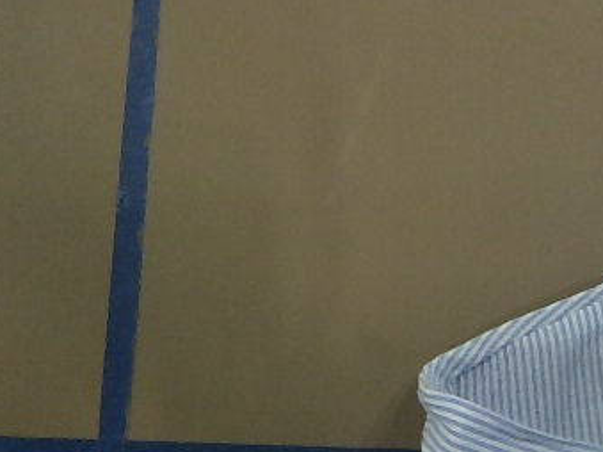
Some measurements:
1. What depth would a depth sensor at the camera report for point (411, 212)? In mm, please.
I'd estimate 263 mm.
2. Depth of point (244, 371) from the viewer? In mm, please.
Roughly 258 mm.
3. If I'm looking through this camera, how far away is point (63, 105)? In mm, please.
It's about 279 mm away.
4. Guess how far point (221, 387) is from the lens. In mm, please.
Roughly 258 mm from the viewpoint.
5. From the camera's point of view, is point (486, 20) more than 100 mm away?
yes
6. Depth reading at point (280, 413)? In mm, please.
255 mm, roughly.
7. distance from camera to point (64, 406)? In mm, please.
Depth: 261 mm.
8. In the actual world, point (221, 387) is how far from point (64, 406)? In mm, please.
That's roughly 49 mm.
